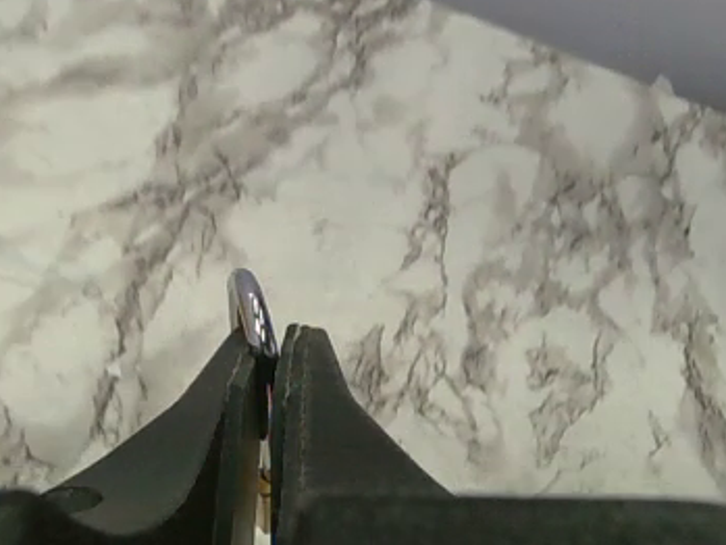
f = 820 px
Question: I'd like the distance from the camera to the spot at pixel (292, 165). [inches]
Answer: Approx. 18.3 inches

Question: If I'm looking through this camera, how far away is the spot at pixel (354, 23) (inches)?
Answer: Approx. 22.1 inches

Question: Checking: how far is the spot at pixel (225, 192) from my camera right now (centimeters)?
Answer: Approx. 44.0 centimeters

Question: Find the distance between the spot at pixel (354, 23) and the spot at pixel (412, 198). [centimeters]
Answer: Approx. 16.1 centimeters

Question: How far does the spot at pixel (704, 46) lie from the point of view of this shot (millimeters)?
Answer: Approx. 606 millimeters

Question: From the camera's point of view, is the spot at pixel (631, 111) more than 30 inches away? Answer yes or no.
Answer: No

